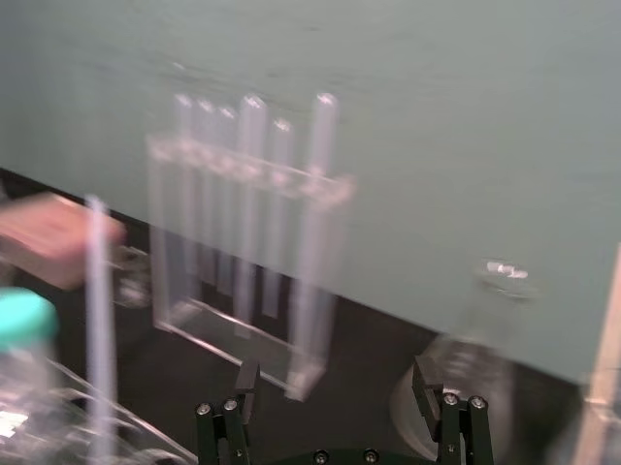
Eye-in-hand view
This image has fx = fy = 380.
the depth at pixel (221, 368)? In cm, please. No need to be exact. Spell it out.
thirty-four centimetres

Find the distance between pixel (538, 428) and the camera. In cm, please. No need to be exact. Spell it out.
thirty-two centimetres

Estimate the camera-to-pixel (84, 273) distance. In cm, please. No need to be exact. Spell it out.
forty-three centimetres

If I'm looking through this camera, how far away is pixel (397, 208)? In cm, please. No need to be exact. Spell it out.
sixty-seven centimetres

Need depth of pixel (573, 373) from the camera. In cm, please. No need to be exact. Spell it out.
sixty-two centimetres

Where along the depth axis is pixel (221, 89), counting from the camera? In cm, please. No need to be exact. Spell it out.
seventy-four centimetres

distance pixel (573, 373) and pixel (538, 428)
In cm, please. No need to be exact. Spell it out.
thirty-nine centimetres

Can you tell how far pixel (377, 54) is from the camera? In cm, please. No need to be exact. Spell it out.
fifty-nine centimetres

